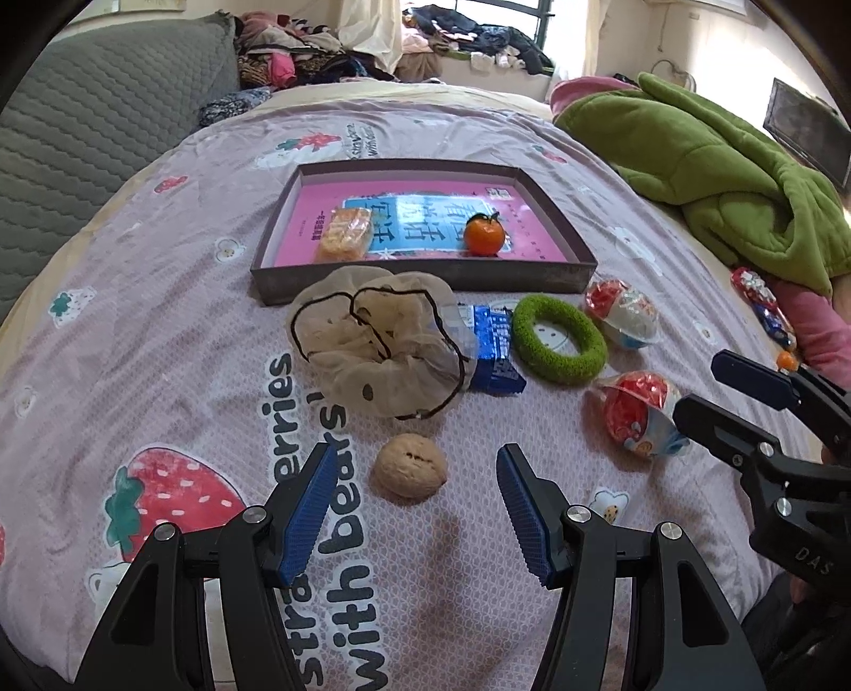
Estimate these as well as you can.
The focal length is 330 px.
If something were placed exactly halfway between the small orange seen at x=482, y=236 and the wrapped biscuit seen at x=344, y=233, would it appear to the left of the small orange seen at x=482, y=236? yes
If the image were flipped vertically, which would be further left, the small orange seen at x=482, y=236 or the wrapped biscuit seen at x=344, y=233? the wrapped biscuit
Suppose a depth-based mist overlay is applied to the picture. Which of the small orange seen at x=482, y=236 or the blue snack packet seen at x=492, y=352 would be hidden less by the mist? the blue snack packet
